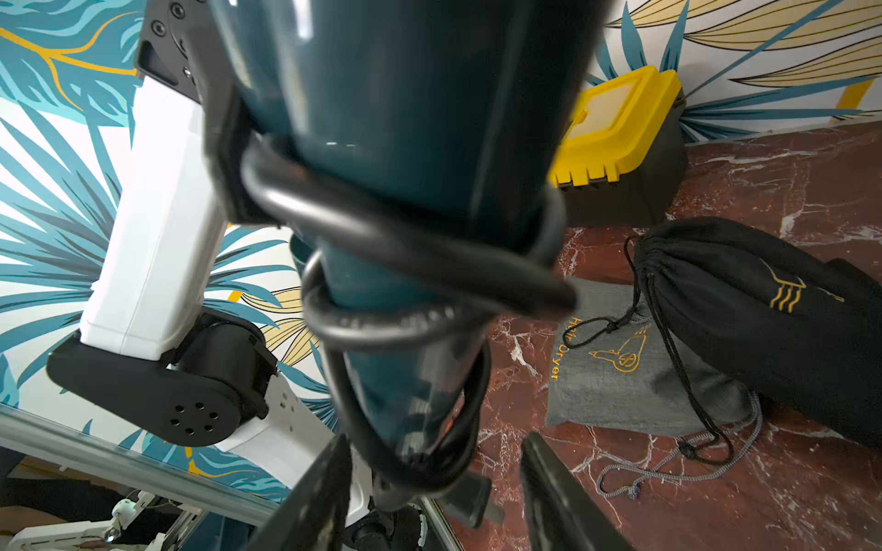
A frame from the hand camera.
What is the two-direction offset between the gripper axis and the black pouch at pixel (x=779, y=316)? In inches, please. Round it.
10 right and 2 down
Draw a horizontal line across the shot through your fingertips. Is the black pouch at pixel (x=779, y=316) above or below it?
above
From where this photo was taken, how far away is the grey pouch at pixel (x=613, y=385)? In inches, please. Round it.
13
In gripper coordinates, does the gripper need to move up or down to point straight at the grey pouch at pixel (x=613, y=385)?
down
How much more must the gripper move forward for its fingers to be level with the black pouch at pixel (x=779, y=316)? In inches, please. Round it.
5
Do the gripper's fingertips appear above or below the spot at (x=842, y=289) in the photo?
below
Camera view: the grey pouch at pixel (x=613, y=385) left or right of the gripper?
right
